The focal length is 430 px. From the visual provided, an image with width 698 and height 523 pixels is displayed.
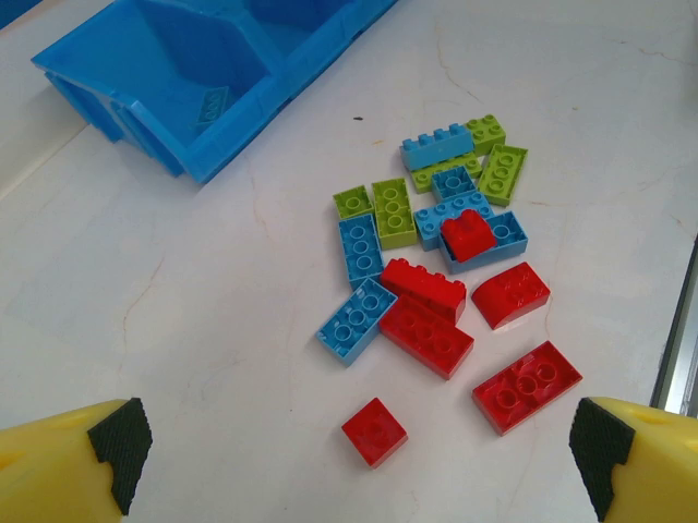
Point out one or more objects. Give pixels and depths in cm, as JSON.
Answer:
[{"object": "small red square brick", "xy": [374, 432], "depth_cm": 28.2}]

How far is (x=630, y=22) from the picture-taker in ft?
1.584

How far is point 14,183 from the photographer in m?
0.555

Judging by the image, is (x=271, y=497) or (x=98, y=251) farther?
(x=98, y=251)

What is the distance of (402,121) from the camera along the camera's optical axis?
46.7 cm

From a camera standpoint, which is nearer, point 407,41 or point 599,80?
point 599,80

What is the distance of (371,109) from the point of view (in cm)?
48.8

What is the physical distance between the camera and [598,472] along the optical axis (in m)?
0.084

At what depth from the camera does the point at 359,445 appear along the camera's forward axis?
0.915 ft

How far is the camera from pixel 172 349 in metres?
0.372

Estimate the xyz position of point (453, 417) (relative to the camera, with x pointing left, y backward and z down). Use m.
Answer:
(-0.072, -0.298, 0.110)

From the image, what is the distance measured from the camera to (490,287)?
32.7cm

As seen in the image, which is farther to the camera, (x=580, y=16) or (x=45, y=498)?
(x=580, y=16)

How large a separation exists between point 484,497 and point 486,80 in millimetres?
415

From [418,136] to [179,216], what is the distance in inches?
10.33

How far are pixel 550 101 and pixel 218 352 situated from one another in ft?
1.340

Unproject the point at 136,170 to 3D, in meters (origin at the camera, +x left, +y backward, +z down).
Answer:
(0.256, -0.513, -0.109)

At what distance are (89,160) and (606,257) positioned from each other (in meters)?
0.588
